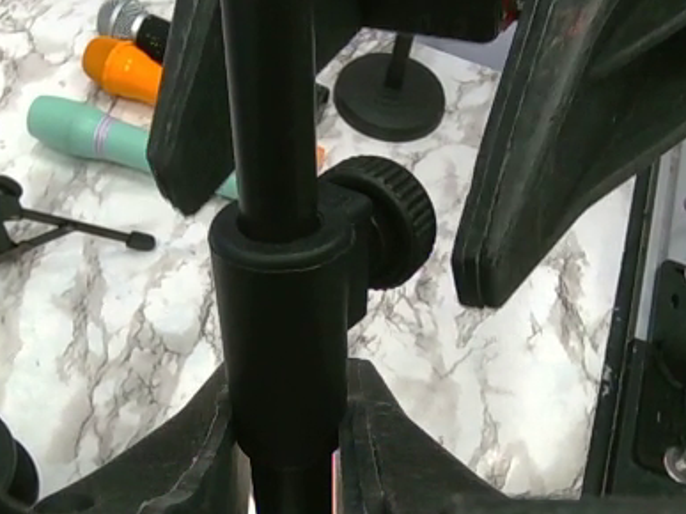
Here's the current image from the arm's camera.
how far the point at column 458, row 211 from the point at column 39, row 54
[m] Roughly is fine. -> Around 0.43 m, point to point.
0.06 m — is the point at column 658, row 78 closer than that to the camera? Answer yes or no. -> No
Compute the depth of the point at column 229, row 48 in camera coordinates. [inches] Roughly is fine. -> 3 in.
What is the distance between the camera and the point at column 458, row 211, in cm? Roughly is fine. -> About 63 cm from the camera.
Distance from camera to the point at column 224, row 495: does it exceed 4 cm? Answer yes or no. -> Yes
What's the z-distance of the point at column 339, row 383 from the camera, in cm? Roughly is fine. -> 10 cm or so.
